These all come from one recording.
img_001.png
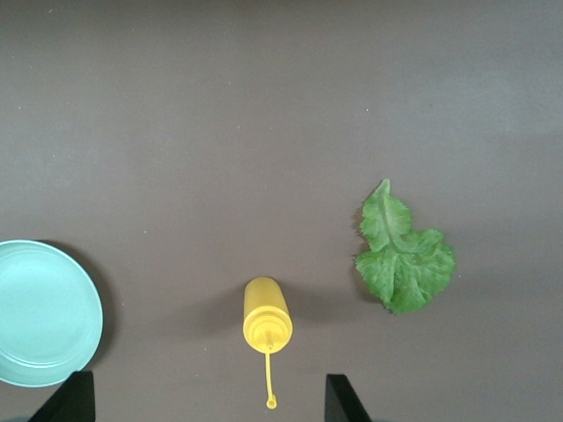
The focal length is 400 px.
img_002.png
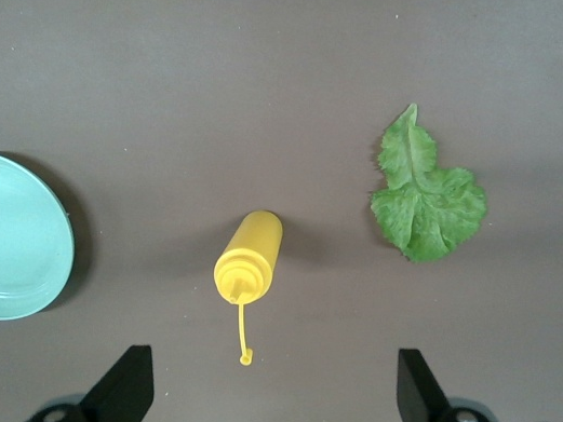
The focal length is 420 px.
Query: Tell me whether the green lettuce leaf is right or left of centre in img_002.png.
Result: right
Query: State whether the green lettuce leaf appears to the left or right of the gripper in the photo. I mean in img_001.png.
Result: right
